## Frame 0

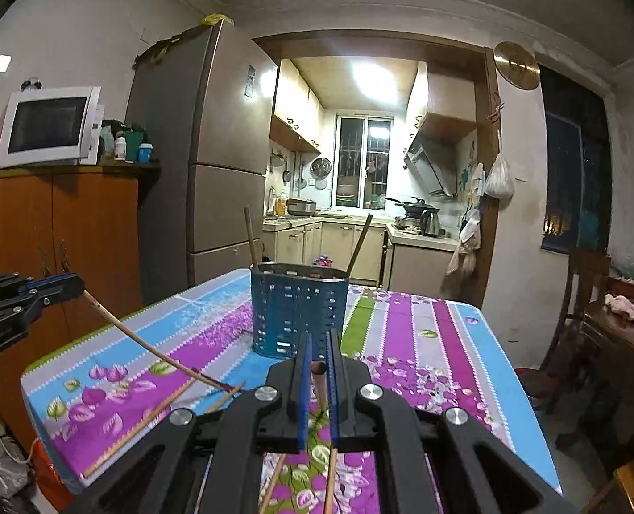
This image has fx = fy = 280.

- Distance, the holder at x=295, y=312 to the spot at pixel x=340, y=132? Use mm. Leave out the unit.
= 3659
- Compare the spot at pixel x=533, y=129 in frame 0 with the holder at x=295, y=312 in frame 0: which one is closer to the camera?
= holder at x=295, y=312 in frame 0
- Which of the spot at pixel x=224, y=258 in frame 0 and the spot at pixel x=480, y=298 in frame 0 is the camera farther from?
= spot at pixel x=480, y=298 in frame 0
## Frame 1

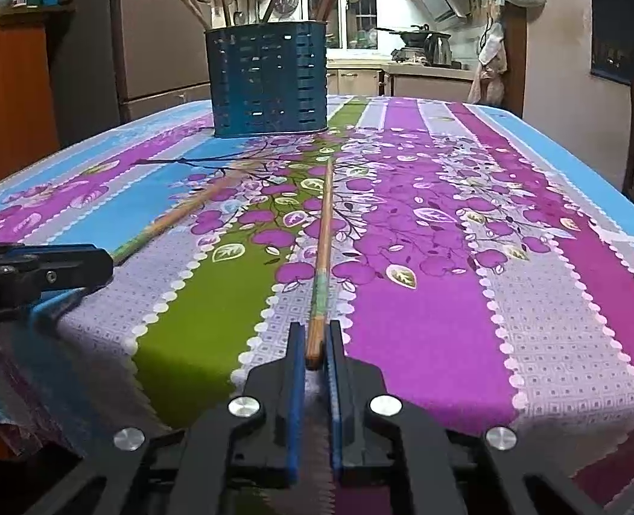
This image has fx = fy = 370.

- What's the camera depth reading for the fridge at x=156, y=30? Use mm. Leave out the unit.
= 940
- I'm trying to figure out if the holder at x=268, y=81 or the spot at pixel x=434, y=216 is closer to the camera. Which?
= spot at pixel x=434, y=216
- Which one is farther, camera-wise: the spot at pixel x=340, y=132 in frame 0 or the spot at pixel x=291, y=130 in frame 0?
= spot at pixel x=340, y=132 in frame 0
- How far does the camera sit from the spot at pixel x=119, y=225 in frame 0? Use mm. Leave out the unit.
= 852
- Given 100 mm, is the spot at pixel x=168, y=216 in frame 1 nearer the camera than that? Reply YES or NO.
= NO
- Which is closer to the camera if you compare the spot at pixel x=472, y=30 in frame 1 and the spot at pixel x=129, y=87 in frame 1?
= spot at pixel x=129, y=87 in frame 1
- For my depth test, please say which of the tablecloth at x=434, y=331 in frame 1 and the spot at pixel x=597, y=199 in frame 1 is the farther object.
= spot at pixel x=597, y=199 in frame 1
